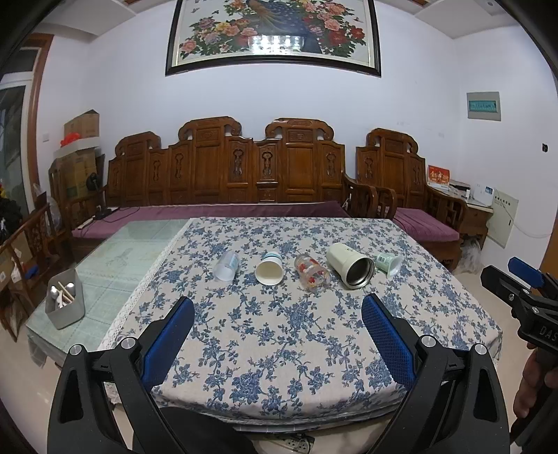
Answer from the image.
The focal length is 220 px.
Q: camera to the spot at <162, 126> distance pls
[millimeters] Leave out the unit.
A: 1441
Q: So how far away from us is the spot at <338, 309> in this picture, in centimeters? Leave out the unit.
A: 46.1
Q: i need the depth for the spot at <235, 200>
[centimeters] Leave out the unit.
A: 158.7
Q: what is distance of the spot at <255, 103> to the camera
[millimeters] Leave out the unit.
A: 1416
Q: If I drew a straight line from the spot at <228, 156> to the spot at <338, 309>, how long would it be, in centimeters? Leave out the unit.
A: 141.6
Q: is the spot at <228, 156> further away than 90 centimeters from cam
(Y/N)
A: Y
